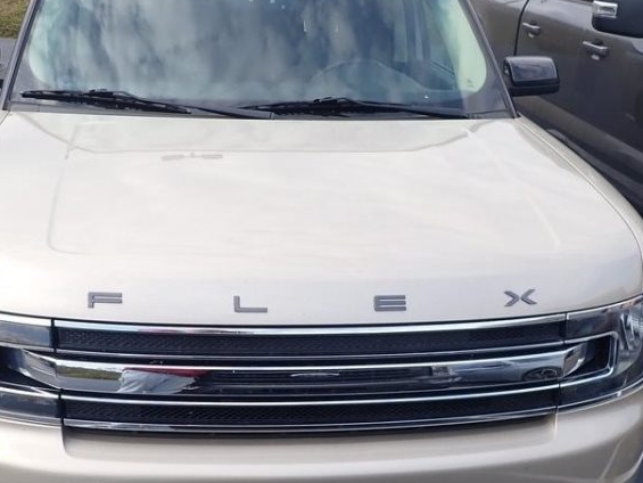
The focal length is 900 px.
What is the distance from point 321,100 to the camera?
3.05 m

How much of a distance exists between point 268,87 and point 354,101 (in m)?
0.30

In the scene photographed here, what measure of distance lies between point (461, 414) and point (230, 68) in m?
1.58

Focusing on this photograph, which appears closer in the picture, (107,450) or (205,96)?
(107,450)

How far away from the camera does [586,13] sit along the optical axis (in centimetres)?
533

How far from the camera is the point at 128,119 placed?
2867mm

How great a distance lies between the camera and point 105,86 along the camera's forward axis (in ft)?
9.89

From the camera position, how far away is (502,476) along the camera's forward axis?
1.97 metres

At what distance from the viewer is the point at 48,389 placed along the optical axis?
6.34 feet

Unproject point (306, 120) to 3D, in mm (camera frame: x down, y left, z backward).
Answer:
(-392, 49, -2945)

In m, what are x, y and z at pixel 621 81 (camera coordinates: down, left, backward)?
(-0.83, -1.56, -4.75)

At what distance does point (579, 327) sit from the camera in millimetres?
2077

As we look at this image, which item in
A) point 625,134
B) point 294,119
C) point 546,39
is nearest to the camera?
point 294,119

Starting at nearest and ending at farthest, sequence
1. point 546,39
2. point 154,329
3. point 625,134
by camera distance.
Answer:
point 154,329
point 625,134
point 546,39

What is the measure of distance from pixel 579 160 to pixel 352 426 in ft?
4.49

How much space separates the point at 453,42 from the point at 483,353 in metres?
1.71

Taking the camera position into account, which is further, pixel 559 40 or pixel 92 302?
pixel 559 40

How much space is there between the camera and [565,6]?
564 centimetres

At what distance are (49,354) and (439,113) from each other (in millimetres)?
1687

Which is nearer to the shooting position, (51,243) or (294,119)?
(51,243)

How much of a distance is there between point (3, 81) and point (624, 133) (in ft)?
10.2

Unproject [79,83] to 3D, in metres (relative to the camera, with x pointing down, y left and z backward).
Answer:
(-0.53, 0.82, -3.04)

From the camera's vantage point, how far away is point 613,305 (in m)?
2.12
